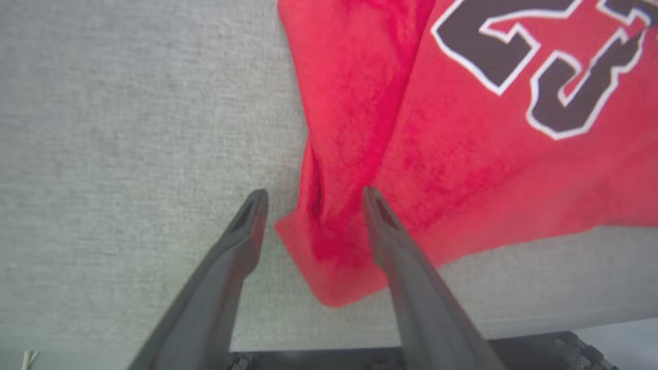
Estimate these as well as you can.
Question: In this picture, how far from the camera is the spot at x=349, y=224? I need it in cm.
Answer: It's roughly 12.0 centimeters from the lens.

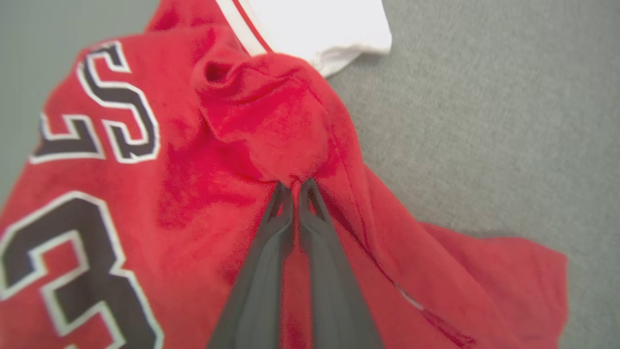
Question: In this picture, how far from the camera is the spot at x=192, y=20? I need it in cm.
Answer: It's roughly 16.6 centimeters from the lens.

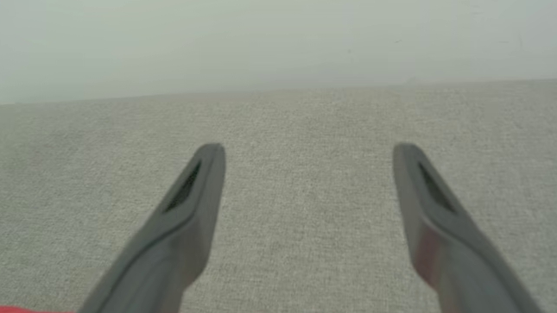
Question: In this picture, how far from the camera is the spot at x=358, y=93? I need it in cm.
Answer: It's roughly 44.7 centimeters from the lens.

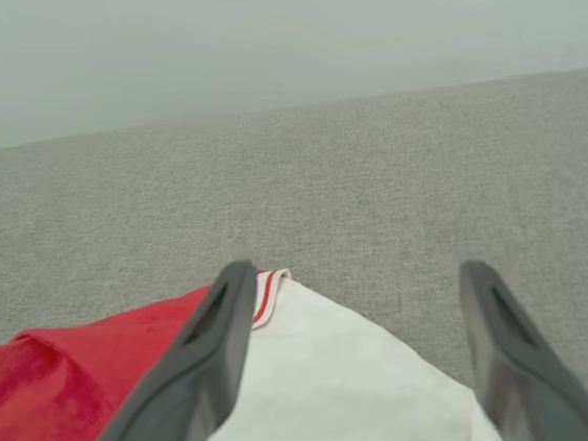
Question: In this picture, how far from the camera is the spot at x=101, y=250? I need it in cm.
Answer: It's roughly 31.4 centimeters from the lens.

